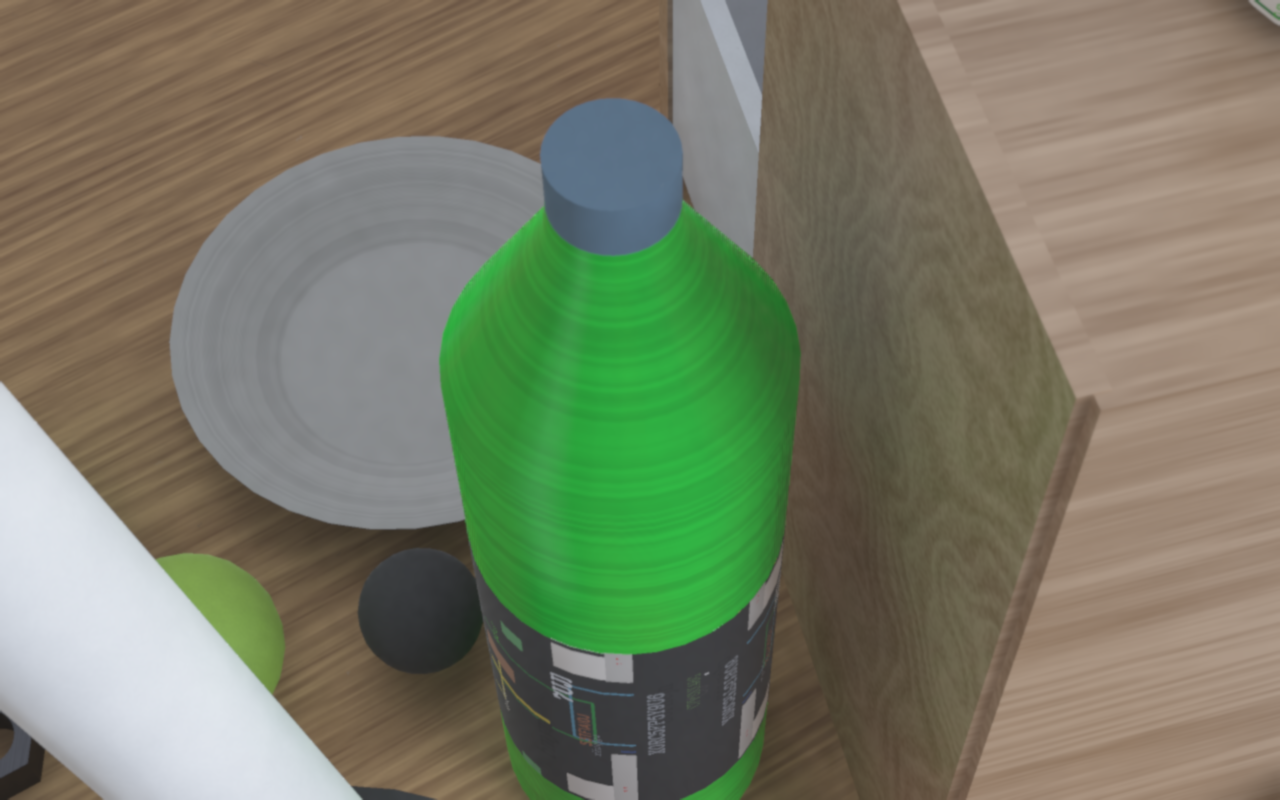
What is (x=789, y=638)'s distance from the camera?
2.321 feet

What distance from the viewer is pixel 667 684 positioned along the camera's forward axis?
1.826 ft

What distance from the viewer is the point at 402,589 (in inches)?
26.47

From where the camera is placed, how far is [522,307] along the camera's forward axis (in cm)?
45.5

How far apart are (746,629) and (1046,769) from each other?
0.088 metres

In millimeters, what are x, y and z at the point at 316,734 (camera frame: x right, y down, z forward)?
(-110, 114, 691)

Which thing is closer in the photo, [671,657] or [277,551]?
[671,657]

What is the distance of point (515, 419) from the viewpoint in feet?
1.530

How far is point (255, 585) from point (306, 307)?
14.3 cm

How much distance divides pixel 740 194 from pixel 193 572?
22.4cm

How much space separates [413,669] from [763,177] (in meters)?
0.210

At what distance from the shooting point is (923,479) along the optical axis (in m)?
0.497

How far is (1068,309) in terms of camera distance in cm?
38.5

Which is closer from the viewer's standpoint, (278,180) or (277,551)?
(277,551)

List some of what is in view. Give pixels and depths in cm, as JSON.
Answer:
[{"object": "bottle", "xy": [624, 472], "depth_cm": 46.4}, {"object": "plate", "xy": [344, 324], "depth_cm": 77.4}]

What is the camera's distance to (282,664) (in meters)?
0.677

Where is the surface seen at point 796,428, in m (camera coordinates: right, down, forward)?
(0.049, 0.009, 0.636)
